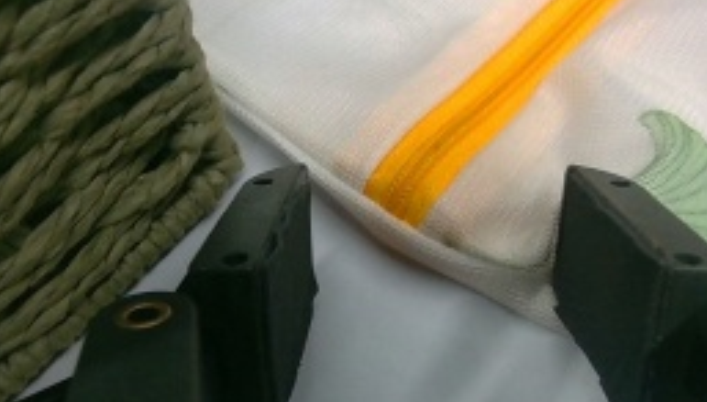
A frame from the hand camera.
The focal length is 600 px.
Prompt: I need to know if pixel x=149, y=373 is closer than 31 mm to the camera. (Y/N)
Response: N

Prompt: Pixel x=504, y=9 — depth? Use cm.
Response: Depth: 14.1 cm.

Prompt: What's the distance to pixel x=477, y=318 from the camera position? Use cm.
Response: Somewhere near 10.5 cm.

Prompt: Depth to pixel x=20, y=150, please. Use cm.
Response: 7.7 cm or so.

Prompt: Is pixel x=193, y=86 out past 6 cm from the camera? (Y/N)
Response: Y

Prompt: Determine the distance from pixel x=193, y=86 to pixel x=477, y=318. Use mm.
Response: approx 61 mm

